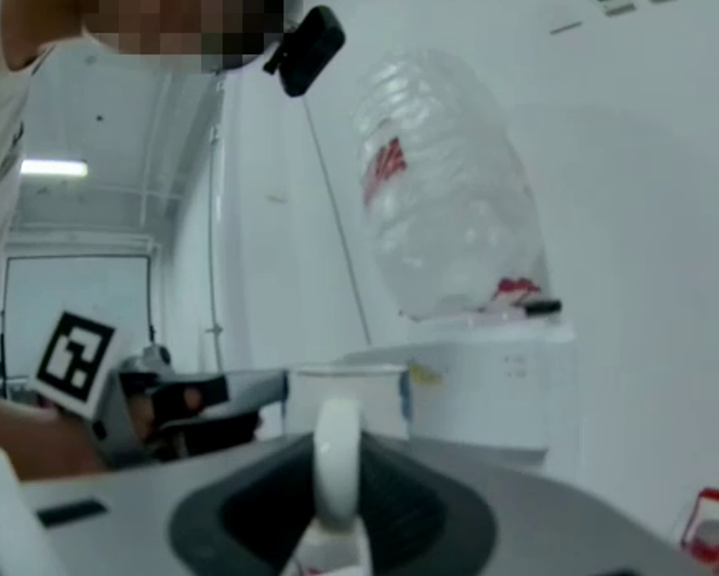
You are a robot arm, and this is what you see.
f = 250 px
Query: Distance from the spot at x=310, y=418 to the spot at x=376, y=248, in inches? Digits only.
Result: 11.6
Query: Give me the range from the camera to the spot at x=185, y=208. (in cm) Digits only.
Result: 271.2
